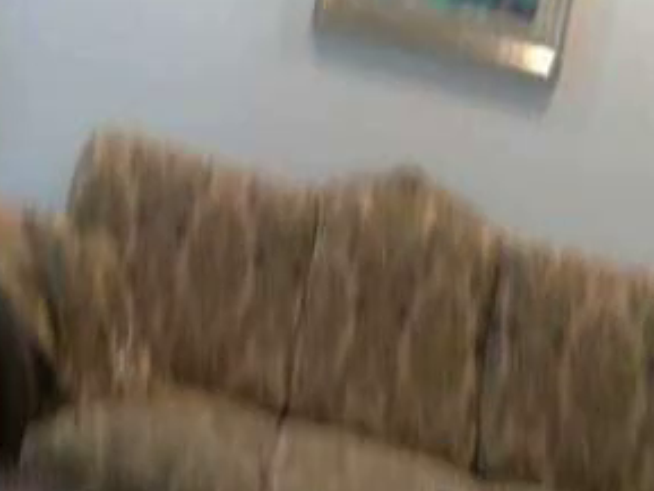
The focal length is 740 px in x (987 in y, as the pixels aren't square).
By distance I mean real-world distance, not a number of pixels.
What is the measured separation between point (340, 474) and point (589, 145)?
126.3 cm

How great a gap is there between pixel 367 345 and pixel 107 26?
3.970 ft

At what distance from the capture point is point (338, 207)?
2.250 meters

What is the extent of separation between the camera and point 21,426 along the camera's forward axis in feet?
5.151

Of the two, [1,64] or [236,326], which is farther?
[1,64]

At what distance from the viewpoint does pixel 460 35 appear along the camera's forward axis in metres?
2.469

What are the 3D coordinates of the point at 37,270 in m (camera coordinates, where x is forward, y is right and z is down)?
(1.740, -0.716, 0.045)

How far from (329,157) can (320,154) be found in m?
0.030

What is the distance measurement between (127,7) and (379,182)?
3.161ft

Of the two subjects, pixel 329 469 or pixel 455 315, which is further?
pixel 455 315

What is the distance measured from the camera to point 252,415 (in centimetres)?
206.4

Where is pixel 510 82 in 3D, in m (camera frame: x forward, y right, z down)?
(2.480, 0.579, -0.393)

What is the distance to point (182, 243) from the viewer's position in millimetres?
2162

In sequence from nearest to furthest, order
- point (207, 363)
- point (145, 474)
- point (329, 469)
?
point (145, 474)
point (329, 469)
point (207, 363)

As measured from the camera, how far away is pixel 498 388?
2.148m

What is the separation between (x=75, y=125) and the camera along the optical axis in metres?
2.469

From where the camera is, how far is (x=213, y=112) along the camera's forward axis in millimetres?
2473

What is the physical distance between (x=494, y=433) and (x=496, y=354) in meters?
0.169

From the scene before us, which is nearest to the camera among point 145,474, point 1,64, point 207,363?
point 145,474

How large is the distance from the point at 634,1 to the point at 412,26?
2.252 feet

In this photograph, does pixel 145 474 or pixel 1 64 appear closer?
pixel 145 474

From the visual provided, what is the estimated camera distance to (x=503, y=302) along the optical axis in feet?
7.212

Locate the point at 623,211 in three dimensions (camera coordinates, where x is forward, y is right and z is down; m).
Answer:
(2.480, 0.929, -0.079)
